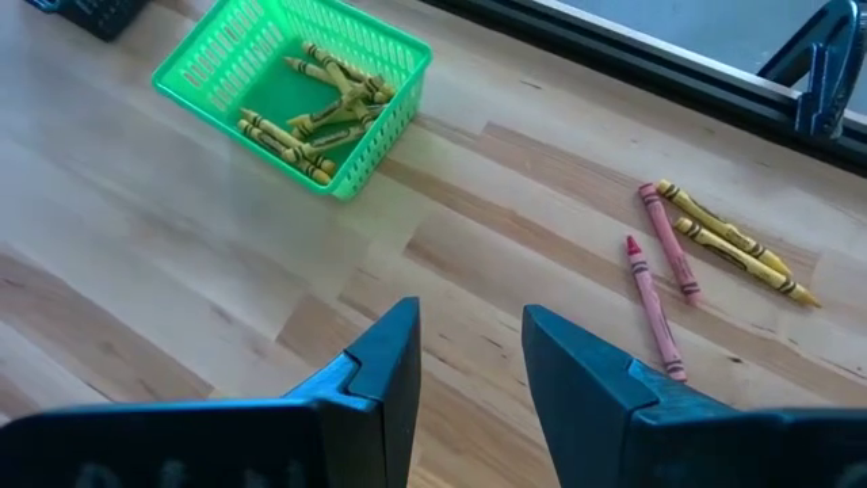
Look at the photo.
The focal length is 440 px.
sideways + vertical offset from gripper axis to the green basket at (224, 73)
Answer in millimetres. left 168 millimetres, up 60 millimetres
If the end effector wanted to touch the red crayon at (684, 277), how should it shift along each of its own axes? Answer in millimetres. right 137 millimetres, down 57 millimetres, forward 148 millimetres
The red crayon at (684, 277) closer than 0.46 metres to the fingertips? yes
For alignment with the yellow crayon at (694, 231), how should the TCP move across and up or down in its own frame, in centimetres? right 14.6 centimetres, down 3.2 centimetres
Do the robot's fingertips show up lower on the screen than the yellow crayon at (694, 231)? yes
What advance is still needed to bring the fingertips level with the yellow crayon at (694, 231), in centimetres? 16.3 centimetres
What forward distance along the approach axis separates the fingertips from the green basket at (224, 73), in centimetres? 24.2 centimetres
